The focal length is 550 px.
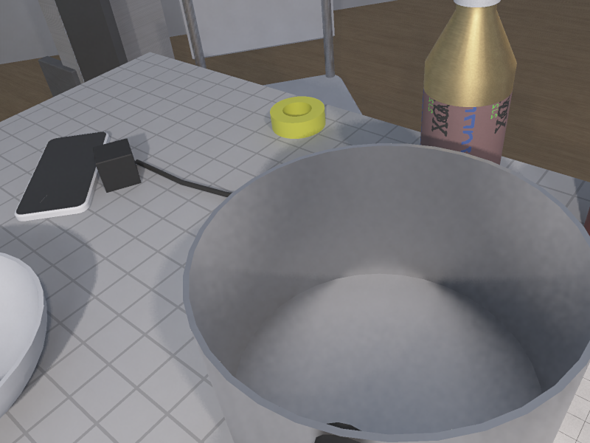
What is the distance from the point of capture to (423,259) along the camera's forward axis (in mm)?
393

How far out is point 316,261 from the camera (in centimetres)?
39.6

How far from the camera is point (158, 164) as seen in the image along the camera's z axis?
572 millimetres

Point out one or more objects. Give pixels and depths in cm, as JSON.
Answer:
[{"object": "phone", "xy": [62, 179], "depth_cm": 55.2}, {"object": "block", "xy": [116, 165], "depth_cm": 52.6}]

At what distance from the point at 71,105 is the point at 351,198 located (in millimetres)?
481

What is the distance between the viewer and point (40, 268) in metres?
0.463

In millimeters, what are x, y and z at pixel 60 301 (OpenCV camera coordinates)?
(-185, 63, 430)

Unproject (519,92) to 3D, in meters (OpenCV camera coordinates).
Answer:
(0.994, -0.570, 2.421)

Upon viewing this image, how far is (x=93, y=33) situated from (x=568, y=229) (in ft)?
5.770

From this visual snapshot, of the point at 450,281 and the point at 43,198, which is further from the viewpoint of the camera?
the point at 43,198

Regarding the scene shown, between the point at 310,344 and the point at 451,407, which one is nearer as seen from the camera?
the point at 451,407

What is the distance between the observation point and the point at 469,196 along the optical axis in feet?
1.117

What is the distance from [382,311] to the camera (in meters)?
0.385

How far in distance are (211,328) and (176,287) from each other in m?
0.133

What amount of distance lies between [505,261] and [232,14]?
1.355 m

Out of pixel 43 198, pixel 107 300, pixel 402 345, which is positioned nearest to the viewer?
pixel 402 345

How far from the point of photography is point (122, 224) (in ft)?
1.637

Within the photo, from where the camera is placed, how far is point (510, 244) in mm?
332
